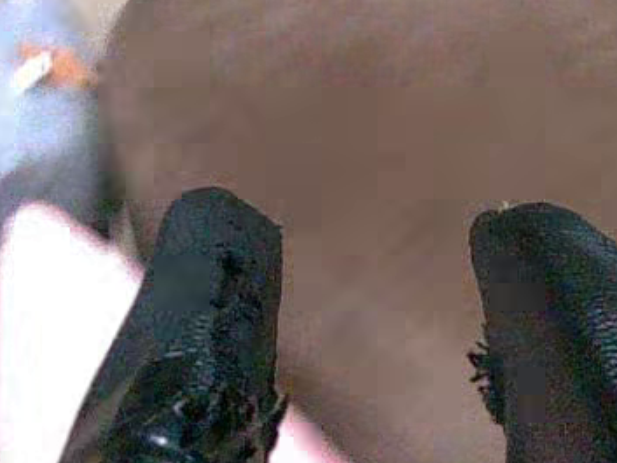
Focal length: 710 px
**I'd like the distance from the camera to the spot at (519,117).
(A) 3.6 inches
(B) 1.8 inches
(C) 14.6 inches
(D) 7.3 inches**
C

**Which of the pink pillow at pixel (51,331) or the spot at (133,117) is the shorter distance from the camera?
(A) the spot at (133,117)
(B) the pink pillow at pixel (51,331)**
B

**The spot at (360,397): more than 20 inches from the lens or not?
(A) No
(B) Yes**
A

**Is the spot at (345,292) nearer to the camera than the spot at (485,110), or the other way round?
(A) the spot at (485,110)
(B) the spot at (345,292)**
B

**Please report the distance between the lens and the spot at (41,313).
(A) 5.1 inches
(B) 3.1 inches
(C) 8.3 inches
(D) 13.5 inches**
D

